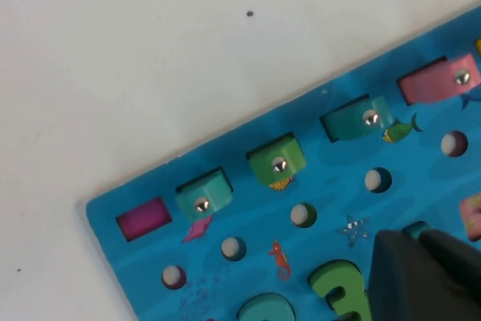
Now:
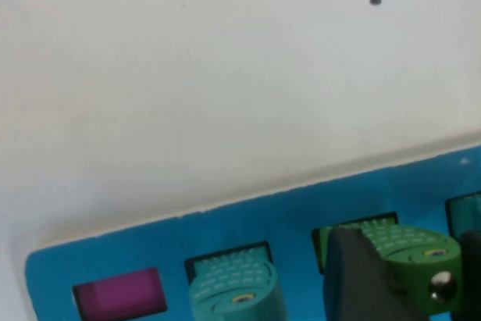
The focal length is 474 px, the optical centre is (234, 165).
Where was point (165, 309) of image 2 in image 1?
[171, 220]
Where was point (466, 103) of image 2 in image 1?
[320, 58]
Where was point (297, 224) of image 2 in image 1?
[235, 152]
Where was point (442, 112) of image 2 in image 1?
[307, 67]
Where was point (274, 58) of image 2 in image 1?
[201, 59]
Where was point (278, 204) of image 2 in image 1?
[221, 142]
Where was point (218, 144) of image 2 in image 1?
[181, 117]
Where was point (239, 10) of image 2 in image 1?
[174, 37]
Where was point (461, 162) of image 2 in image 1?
[322, 92]
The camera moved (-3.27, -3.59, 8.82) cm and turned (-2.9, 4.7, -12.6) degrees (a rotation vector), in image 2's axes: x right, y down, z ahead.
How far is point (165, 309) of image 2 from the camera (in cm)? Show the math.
Match in image 1: (171, 220)
Lens distortion: small
With the camera's turn undone = (171, 220) rotated by (2.9, -4.7, 12.6) degrees = (123, 177)
Disparity in y = 177 - 309 = -132 px
Pixels from centre = 177 - 165 = 12 px
Depth = (focal length * move down - pixels from centre * move ahead) / disparity = (474 * (-3.59) - 12 * 8.82) / (-132) = (-1701.66 - 105.84) / (-132) = -1807.5 / (-132) = 13.7 cm
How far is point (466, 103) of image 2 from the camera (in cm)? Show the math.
Match in image 1: (320, 58)
Lens distortion: small
With the camera's turn undone = (320, 58) rotated by (2.9, -4.7, 12.6) degrees = (305, 51)
Disparity in x = 305 - 466 = -161 px
Pixels from centre = 305 - 234 = 71 px
Depth = (focal length * move right - pixels from centre * move ahead) / disparity = (474 * (-3.27) - 71 * 8.82) / (-161) = (-1549.98 - 626.22) / (-161) = -2176.2 / (-161) = 13.5 cm
